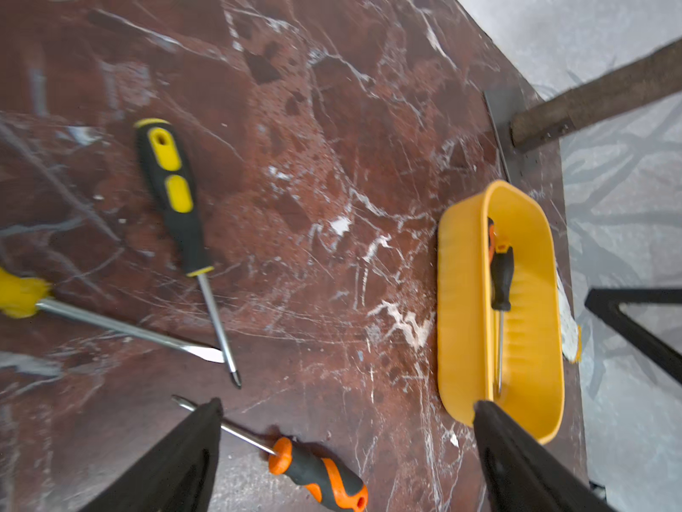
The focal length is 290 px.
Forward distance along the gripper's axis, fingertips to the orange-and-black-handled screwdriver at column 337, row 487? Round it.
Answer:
Estimated 4 centimeters.
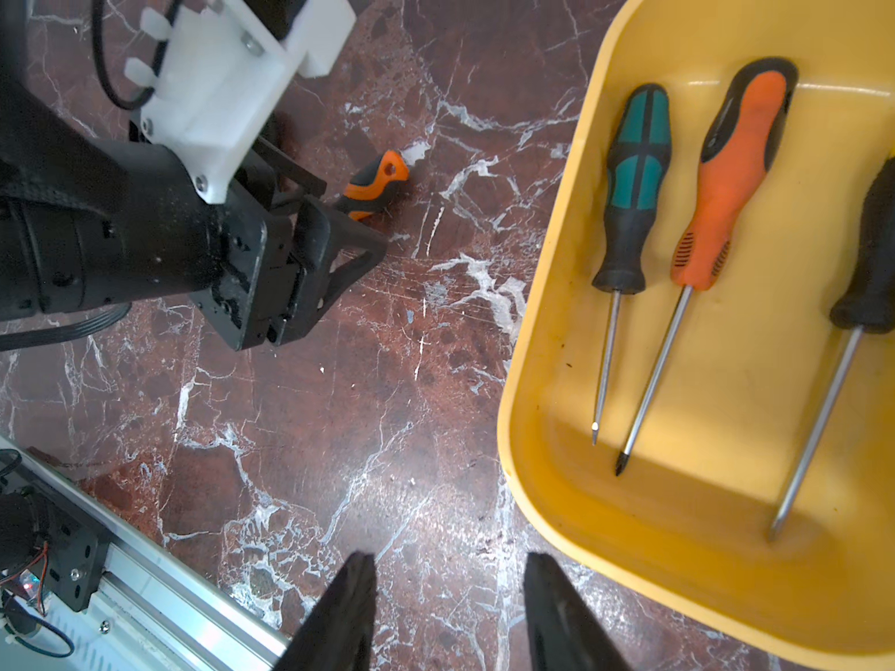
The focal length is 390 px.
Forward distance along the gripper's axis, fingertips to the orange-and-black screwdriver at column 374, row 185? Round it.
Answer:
Estimated 21 centimeters.
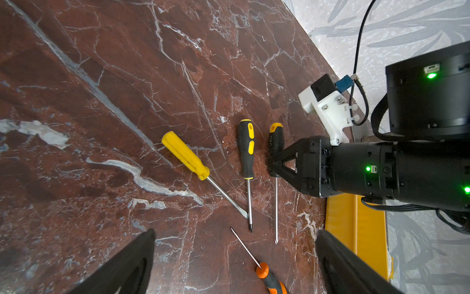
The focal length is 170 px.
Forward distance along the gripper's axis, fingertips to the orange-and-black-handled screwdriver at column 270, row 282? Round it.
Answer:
Estimated 6 centimeters.
